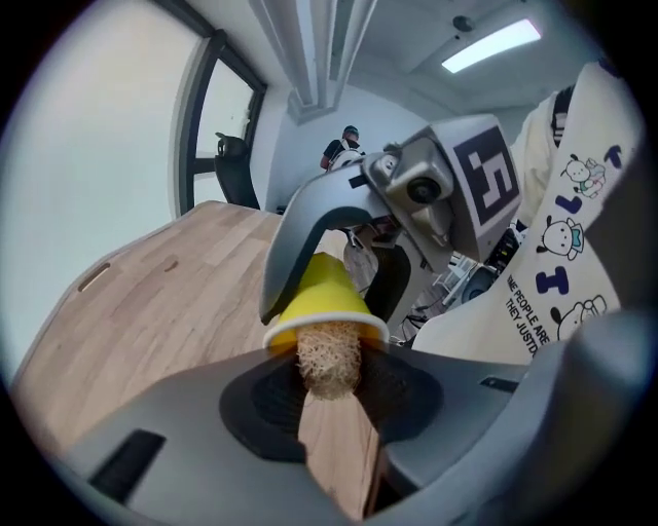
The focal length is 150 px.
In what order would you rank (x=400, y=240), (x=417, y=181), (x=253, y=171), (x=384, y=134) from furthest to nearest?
(x=384, y=134)
(x=253, y=171)
(x=400, y=240)
(x=417, y=181)

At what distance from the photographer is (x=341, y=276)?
0.11m

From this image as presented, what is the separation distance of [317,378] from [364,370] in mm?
22

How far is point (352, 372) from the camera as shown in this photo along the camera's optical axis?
0.06 meters

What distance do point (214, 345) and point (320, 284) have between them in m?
0.25

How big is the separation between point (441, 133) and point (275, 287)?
5.89 inches

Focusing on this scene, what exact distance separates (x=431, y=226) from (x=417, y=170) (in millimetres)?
43

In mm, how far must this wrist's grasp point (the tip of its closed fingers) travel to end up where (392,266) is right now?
68

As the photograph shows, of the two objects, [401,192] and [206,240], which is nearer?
[401,192]

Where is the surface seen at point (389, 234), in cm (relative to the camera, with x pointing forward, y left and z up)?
(11.8, -4.9, 1.9)

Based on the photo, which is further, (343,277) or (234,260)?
(234,260)

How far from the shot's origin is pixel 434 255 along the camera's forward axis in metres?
0.12

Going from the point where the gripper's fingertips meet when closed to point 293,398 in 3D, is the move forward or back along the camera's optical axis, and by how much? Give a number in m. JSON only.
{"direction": "back", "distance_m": 0.054}

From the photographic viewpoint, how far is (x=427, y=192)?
0.09 meters

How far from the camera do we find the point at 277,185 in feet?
6.20

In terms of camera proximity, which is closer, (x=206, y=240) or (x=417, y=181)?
(x=417, y=181)

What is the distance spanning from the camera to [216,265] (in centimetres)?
34.9

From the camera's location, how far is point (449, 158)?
0.07 metres

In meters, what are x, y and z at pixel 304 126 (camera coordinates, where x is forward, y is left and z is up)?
(1.969, 0.354, 2.049)

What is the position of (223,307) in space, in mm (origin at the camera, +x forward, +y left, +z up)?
(265, 205, -98)

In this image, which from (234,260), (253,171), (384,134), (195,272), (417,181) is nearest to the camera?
(417,181)

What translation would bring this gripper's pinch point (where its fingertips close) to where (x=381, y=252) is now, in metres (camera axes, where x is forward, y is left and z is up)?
(0.015, -0.037, 0.059)

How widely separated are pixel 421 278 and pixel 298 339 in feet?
0.35

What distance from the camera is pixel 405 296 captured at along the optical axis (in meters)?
0.12

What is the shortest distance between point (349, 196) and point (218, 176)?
0.85 m

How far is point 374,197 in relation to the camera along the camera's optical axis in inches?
4.07

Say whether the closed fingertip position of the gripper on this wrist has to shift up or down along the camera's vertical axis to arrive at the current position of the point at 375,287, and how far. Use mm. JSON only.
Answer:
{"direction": "up", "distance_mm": 28}
